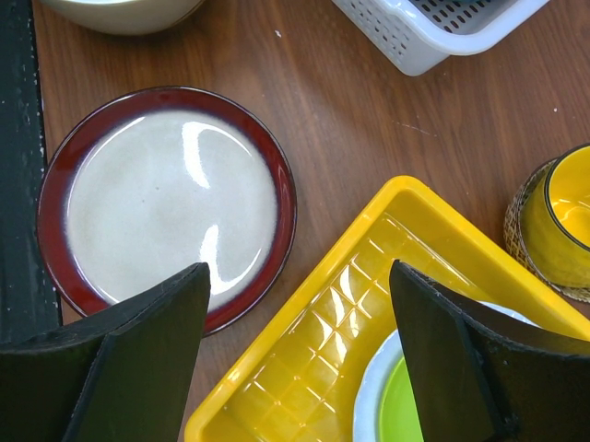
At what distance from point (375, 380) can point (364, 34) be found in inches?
12.48

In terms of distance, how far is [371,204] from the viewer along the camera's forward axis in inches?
10.41

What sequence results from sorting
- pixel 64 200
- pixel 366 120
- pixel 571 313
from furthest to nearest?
pixel 366 120 > pixel 64 200 > pixel 571 313

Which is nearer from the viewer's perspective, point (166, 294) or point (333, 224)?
point (166, 294)

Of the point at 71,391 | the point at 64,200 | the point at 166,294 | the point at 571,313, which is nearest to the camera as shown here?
the point at 71,391

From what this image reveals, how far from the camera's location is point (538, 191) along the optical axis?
25.4cm

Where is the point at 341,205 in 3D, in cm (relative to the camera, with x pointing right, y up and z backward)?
(3.5, 1.9, -32.7)

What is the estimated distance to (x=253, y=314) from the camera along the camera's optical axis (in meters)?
0.31

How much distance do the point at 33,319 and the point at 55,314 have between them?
0.058 ft

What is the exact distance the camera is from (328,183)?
0.33 meters

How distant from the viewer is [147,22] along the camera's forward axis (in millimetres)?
282

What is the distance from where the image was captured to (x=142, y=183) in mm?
296

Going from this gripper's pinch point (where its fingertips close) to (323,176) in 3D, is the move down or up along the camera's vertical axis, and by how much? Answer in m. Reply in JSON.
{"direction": "up", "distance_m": 0.064}

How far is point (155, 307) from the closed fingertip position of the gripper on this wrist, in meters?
0.07

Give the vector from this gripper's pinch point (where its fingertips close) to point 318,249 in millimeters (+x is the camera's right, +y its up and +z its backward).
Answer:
(16, -2, -170)

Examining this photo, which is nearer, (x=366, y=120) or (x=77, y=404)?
(x=77, y=404)

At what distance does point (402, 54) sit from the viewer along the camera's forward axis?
31.4cm

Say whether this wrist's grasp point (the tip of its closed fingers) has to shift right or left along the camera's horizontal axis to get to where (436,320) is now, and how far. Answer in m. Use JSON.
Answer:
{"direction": "right", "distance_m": 0.038}

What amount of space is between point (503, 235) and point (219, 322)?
0.858 feet

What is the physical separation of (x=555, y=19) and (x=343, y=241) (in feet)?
1.12

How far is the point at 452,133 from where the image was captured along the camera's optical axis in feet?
1.13

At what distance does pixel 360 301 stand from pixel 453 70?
0.24 meters

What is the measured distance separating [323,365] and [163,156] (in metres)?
0.22

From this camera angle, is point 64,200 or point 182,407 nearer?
point 182,407

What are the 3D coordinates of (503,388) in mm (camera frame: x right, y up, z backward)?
(37, -29, -65)

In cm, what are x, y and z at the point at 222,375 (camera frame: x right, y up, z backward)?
(-6.6, -12.3, -29.8)

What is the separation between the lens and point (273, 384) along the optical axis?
297mm
